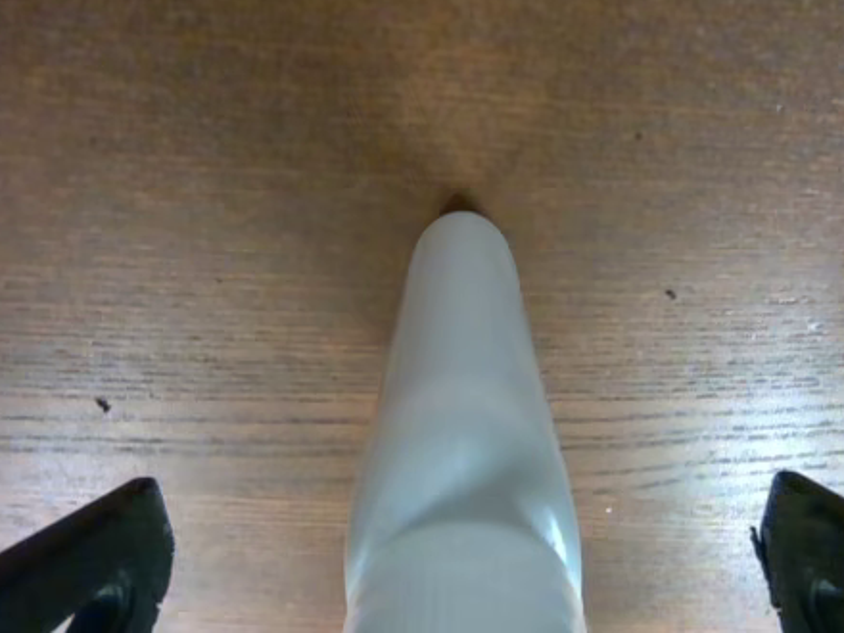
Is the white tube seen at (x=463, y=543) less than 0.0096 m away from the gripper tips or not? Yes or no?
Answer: No
